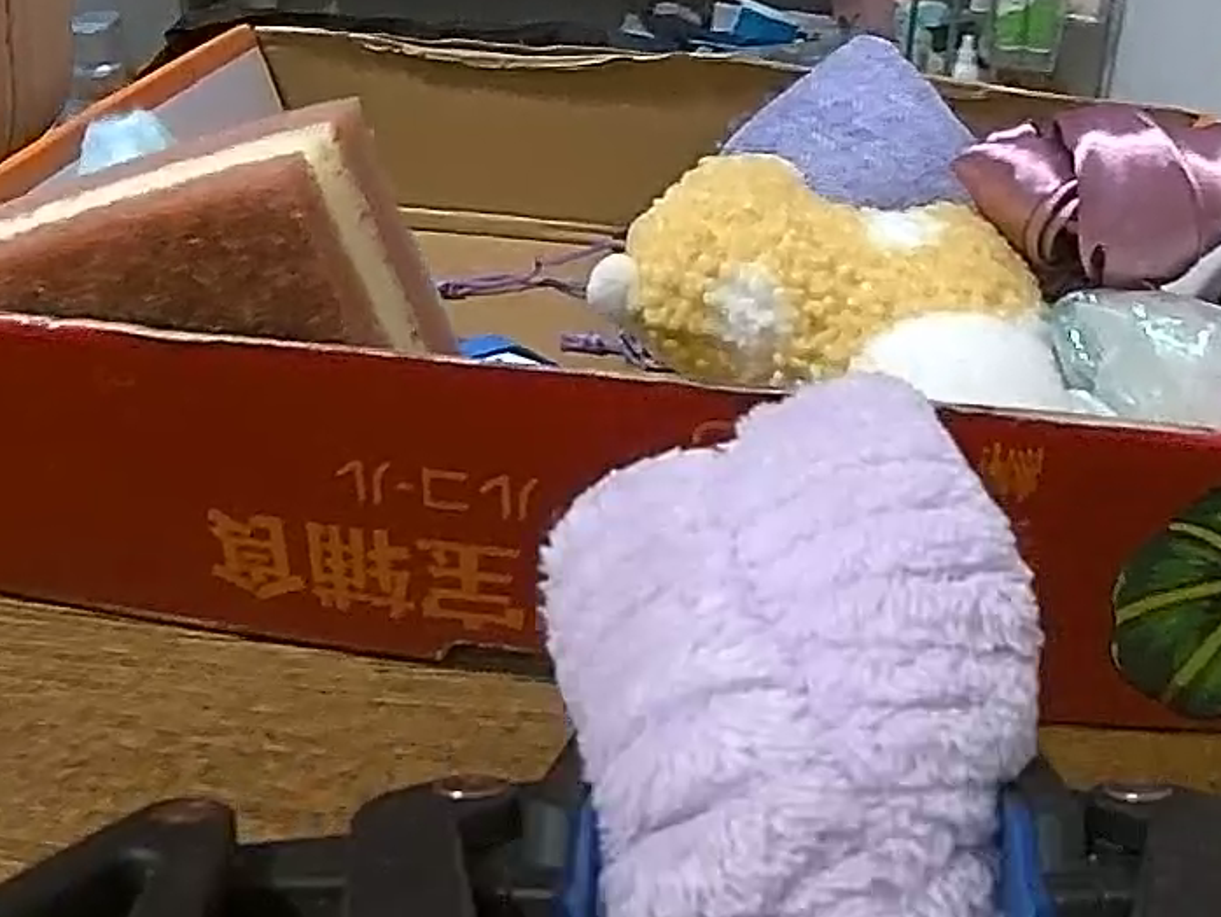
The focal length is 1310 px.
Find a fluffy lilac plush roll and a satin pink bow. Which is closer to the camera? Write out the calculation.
Fluffy lilac plush roll: pixel (800, 697), depth: about 10.9 cm
Satin pink bow: pixel (1106, 181), depth: about 28.7 cm
Compare the depths: 10.9 < 28.7
Closer to the camera: fluffy lilac plush roll
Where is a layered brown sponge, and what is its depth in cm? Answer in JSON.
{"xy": [205, 251], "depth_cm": 19.7}
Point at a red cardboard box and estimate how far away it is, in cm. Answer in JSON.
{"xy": [502, 504], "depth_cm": 21.9}
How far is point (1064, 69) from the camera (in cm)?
188.9
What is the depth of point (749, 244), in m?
0.292
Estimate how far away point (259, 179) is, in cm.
19.3
